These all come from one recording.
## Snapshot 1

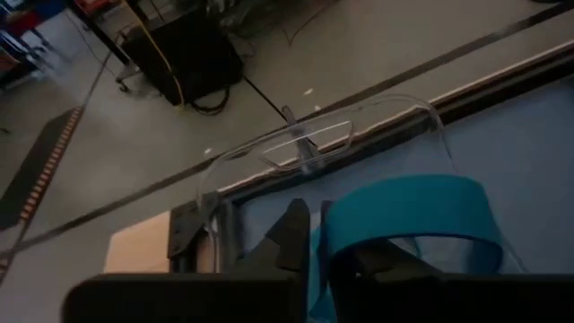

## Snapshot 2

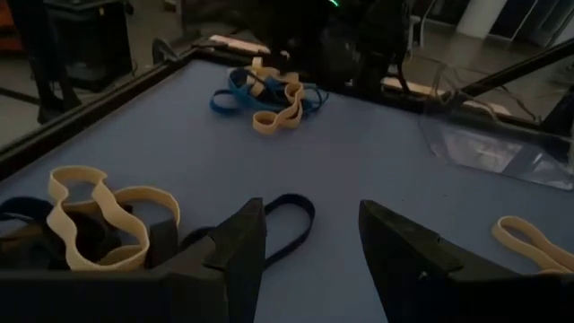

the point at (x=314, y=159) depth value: 0.40 m
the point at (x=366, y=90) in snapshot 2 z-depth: 0.58 m
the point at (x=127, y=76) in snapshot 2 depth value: 2.24 m
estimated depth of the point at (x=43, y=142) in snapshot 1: 2.84 m
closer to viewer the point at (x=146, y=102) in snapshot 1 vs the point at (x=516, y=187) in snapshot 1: The point at (x=516, y=187) in snapshot 1
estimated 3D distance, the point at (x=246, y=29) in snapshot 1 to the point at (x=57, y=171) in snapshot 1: 2.03 m
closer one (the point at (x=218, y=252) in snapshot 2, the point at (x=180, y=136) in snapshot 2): The point at (x=218, y=252) in snapshot 2
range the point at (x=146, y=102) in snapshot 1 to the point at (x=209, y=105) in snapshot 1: 0.85 m
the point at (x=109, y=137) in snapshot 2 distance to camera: 0.36 m
